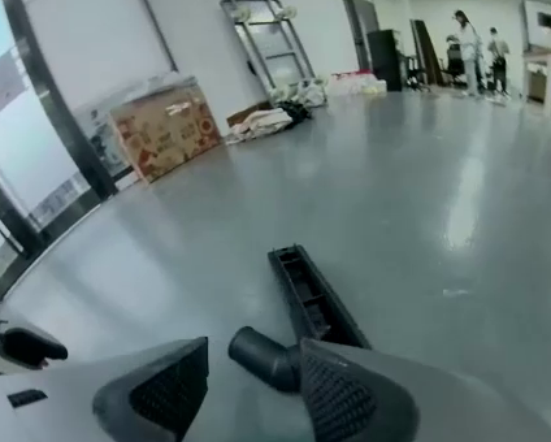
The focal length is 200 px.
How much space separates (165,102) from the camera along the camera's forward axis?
1.011 meters

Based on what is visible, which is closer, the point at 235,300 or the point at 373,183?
the point at 235,300

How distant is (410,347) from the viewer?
0.448 ft

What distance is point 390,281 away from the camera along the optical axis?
19.7 centimetres

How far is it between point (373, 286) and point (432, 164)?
0.348 metres

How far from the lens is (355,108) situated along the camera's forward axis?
110.7 centimetres

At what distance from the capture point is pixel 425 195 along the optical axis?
29.6 centimetres

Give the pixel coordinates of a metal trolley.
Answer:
[268,33]

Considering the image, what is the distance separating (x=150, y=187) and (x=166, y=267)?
85.3 centimetres

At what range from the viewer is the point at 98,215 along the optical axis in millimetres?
1000

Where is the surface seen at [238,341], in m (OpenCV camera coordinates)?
(-0.031, 0.105, 0.151)

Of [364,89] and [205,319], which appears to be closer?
[205,319]

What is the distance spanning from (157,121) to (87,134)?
2.271 feet

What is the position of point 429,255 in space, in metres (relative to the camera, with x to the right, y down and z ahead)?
(0.186, 0.036, 0.207)

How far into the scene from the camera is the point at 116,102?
1.142 m

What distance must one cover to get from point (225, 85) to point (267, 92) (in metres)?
0.336

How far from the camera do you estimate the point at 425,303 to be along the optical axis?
16.4 cm

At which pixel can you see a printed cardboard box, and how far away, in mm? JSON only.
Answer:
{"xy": [164, 128], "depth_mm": 1055}
